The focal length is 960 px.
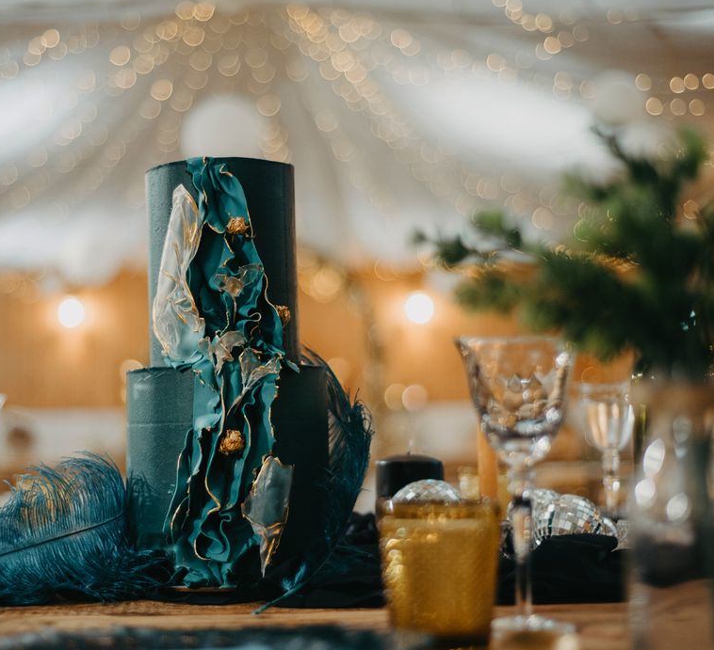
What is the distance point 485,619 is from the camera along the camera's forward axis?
0.66 m

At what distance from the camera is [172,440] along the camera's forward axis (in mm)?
960

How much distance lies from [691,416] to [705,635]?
5.2 inches

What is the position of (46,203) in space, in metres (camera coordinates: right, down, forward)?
(-2.16, -0.84, 6.64)

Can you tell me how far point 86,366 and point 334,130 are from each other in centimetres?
278

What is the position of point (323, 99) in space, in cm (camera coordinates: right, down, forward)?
(-21, -139, 589)

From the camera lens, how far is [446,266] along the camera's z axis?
0.70m

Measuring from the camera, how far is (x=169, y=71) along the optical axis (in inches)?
218

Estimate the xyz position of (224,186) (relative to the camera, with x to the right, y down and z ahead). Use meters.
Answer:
(-0.14, -0.14, 0.99)

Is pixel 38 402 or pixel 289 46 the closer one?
pixel 289 46

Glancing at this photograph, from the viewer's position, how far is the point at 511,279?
25.7 inches

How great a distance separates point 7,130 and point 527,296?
5.32 meters

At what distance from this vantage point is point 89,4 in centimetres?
448

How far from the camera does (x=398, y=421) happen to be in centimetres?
702

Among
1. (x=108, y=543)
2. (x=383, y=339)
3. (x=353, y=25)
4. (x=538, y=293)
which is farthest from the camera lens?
(x=383, y=339)

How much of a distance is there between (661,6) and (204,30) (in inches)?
91.4

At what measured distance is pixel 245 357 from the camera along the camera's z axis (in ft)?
3.05

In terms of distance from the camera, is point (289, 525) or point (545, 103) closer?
point (289, 525)

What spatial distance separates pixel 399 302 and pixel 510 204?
1328 millimetres

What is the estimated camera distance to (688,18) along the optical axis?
424 centimetres

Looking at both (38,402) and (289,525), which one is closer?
(289,525)

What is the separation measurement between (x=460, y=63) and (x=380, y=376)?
278 cm

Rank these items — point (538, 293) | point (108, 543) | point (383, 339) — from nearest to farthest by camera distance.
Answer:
point (538, 293) < point (108, 543) < point (383, 339)
